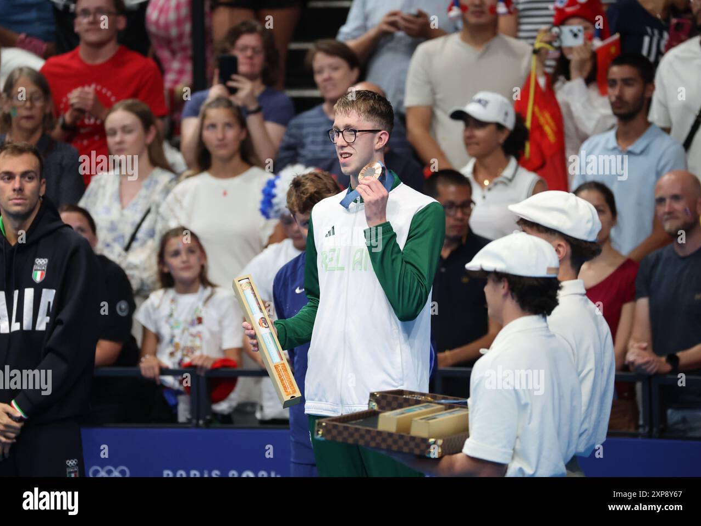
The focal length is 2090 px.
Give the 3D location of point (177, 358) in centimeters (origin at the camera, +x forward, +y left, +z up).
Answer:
(1365, 113, -62)

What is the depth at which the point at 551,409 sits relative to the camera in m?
6.54

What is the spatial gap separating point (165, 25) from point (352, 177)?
935cm

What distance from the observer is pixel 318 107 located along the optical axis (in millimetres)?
15664

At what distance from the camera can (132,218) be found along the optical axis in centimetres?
1518

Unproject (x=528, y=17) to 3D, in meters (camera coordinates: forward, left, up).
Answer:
(16.92, -1.44, 1.99)

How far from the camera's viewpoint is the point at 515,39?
1636cm

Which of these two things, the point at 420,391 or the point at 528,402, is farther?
the point at 420,391

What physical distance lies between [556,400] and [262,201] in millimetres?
7462

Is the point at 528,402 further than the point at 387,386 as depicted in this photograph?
No

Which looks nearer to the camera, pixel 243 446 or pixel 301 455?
pixel 301 455

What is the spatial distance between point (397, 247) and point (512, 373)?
1295 mm

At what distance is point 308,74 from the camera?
1895 centimetres

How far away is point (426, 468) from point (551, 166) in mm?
8758

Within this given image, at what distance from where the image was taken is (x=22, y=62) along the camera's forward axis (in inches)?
682

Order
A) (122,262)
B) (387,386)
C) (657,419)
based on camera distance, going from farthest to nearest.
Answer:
1. (122,262)
2. (657,419)
3. (387,386)

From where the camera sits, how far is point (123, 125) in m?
15.5

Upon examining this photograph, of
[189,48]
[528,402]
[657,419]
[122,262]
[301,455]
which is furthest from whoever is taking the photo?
[189,48]

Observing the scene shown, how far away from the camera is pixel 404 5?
658 inches

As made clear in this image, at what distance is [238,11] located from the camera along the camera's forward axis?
1741 centimetres

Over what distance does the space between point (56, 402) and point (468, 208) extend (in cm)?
380

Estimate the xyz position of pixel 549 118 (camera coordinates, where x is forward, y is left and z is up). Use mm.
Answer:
(15389, -1468, 1069)

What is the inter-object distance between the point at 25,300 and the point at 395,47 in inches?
256
